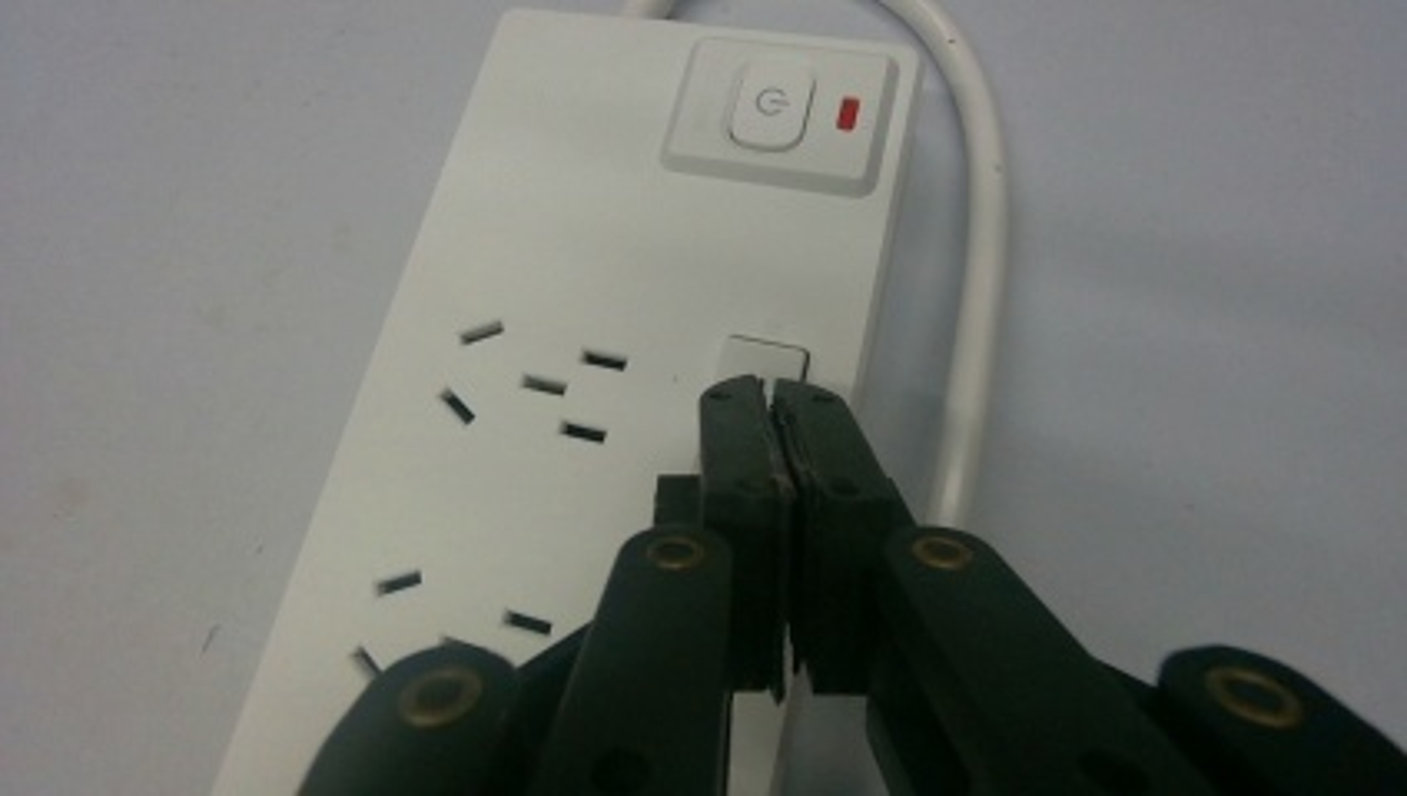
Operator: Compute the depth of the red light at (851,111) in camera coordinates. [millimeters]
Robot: About 125 millimeters.
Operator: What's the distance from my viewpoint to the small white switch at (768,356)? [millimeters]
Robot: 118 millimeters or so.
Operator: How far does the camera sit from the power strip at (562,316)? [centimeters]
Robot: The power strip at (562,316) sits about 13 centimeters away.
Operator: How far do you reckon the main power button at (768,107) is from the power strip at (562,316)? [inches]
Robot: ~2 inches
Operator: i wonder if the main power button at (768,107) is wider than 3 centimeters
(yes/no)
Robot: No.
